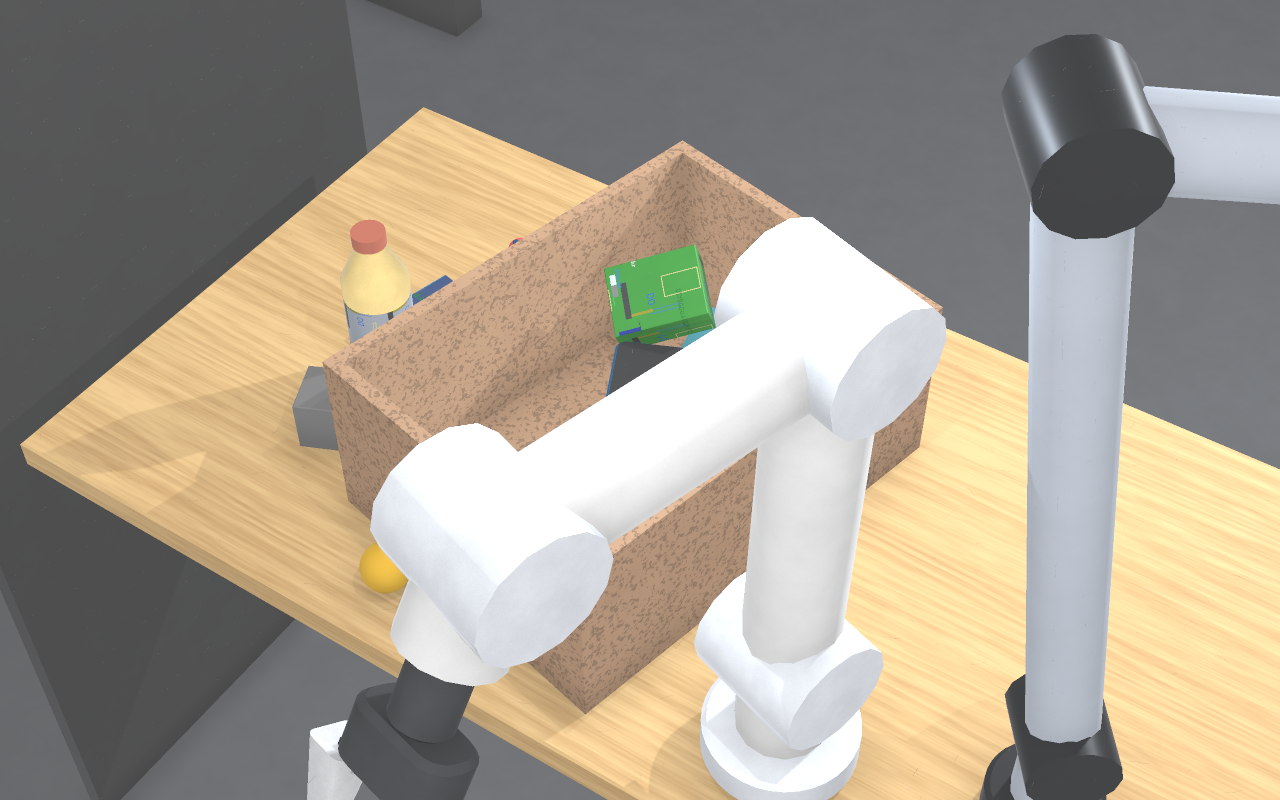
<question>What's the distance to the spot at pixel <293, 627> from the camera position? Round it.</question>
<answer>8 feet</answer>
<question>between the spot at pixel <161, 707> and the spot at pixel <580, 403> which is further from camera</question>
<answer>the spot at pixel <161, 707></answer>
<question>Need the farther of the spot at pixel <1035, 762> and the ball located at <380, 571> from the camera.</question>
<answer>the ball located at <380, 571></answer>
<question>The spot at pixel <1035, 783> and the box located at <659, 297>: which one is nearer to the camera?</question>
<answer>the spot at pixel <1035, 783></answer>
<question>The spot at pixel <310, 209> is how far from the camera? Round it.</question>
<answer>6 feet</answer>
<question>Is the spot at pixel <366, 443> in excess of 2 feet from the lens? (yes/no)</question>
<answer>yes</answer>
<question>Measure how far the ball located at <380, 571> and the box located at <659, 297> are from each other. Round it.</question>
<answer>1 foot</answer>
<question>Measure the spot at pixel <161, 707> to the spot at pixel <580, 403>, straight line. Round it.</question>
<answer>3 feet</answer>
